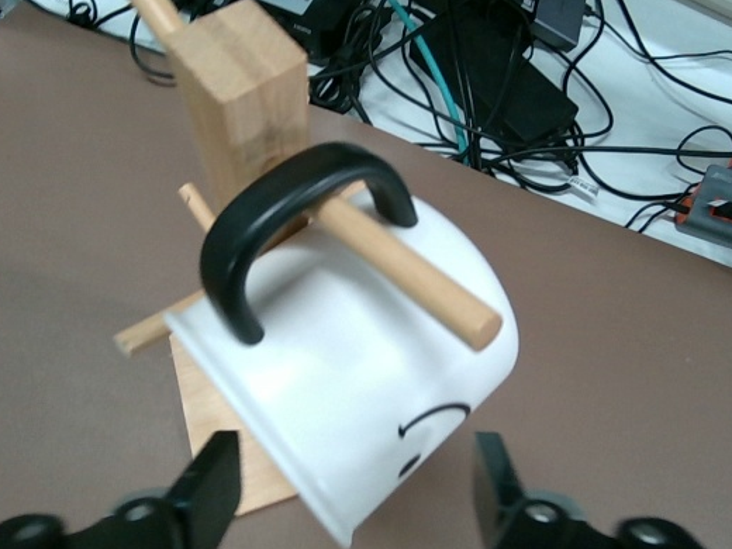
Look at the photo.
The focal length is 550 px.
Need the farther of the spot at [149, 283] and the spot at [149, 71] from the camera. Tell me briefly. My answer is the spot at [149, 71].
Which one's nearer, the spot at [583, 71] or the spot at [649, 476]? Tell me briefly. Pretty sure it's the spot at [649, 476].
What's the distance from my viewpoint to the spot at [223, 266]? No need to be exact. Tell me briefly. Estimated at 13 cm.
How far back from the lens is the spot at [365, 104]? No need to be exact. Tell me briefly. Looks like 57 cm.
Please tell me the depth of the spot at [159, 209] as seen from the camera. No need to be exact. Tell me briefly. 50 cm.
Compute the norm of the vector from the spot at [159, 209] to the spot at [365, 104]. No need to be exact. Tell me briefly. roughly 23 cm
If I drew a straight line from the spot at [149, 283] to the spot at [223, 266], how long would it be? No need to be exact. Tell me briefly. Estimated: 37 cm.
